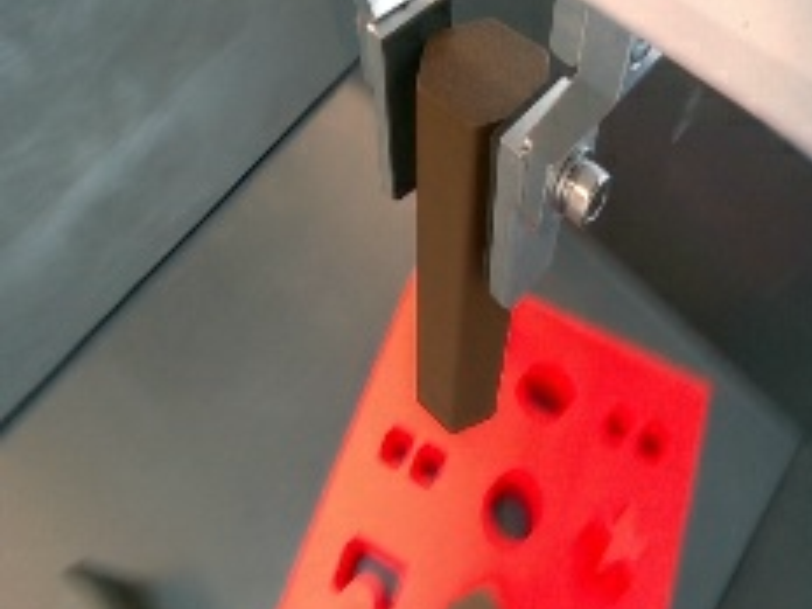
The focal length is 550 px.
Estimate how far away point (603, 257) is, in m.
0.49
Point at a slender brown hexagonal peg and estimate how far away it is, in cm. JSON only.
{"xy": [470, 78], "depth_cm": 12.7}
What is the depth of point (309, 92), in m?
0.56
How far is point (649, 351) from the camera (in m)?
0.46
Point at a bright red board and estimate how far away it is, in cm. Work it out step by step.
Position in the image: (600, 435)
Edge pixels: (336, 462), (671, 596)
Apparent size = √((671 - 336)² + (596 - 462)²) = 361 px
Actual size ≈ 23.3 cm
Depth = focal length · actual size / apparent size = 550 · 23.3 / 361 = 35.5 cm
